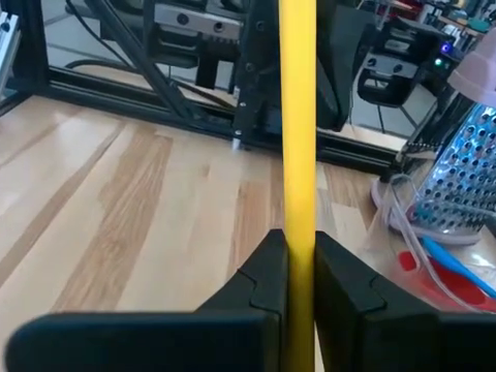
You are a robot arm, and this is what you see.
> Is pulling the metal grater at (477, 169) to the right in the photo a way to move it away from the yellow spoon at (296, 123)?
yes
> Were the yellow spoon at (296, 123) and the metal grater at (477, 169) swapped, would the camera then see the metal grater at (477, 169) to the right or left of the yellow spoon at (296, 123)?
left
